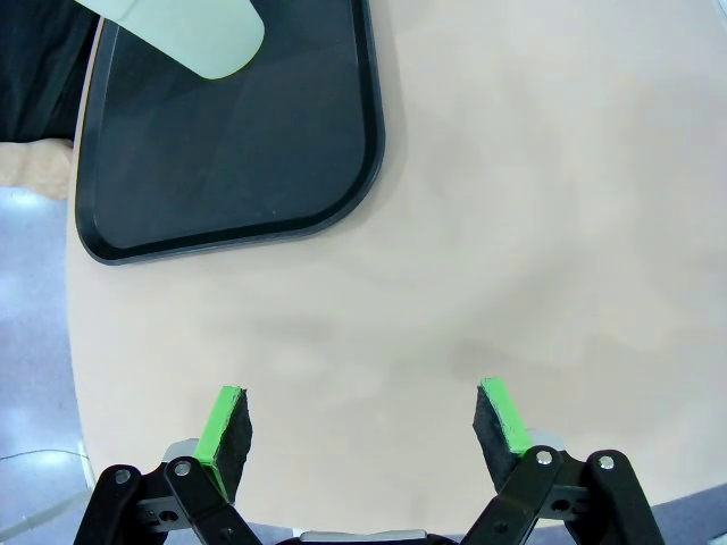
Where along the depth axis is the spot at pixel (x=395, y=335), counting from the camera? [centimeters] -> 24.1 cm
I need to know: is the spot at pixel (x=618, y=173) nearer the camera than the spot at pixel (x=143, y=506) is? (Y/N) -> N
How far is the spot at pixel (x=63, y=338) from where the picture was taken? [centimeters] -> 142.3 cm
